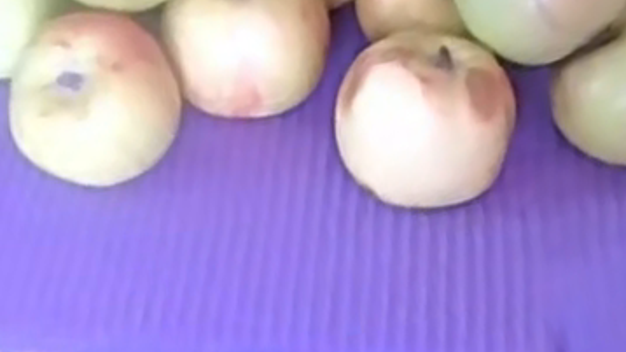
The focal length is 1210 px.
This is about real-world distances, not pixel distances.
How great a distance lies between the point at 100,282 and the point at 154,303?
23 millimetres

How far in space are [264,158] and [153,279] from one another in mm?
67

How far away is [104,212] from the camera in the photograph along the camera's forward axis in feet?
1.51

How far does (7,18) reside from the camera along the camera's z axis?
47.4cm

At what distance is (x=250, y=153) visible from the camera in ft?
1.55

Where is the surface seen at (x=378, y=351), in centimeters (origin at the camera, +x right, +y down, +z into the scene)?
(2.3, 6.1, 42.2)

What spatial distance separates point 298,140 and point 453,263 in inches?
3.12

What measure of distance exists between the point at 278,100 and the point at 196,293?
8.3cm

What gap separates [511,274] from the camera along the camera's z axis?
0.44m

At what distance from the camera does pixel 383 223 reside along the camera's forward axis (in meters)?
0.45

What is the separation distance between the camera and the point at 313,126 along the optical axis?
0.47m

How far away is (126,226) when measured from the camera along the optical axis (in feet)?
1.49

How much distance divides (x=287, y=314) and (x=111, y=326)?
0.06 meters

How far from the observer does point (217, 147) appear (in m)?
0.47

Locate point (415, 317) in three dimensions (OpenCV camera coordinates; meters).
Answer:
(0.036, 0.050, 0.428)

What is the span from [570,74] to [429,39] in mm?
53

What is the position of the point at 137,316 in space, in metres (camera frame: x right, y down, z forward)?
(-0.063, 0.050, 0.431)

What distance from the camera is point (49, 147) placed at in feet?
1.42
